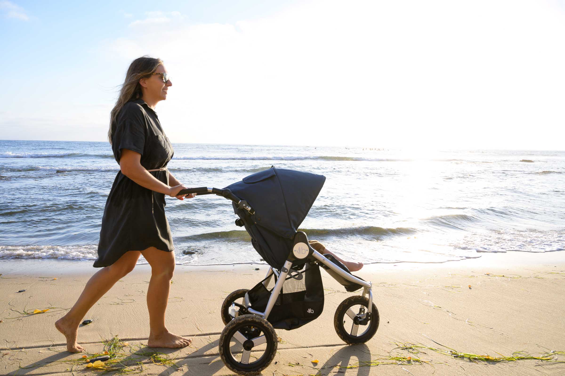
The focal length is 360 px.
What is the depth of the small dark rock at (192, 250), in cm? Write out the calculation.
Edge pixels: (182, 252), (203, 251)
Real size: about 30.7 cm
Size in the image = sqrt((203 - 182)^2 + (252 - 251)^2) = 21 px
Depth = focal length * real size / size in the image = 360 * 30.7 / 21 = 526.3 cm
